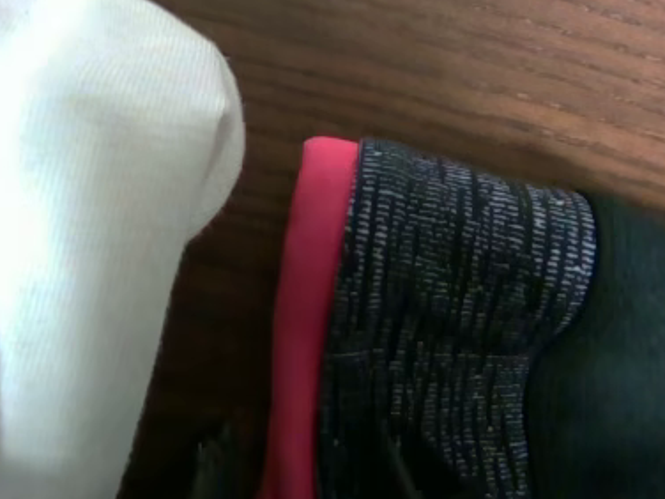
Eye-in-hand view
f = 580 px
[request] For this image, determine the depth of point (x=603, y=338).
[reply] The depth is 11.2cm.
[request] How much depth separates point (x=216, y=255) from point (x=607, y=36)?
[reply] 2.4cm.
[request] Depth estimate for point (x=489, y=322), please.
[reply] Looks like 10.7cm.
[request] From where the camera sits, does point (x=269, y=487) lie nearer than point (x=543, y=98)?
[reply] yes
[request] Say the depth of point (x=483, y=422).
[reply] Point (x=483, y=422) sits about 10.8cm away.
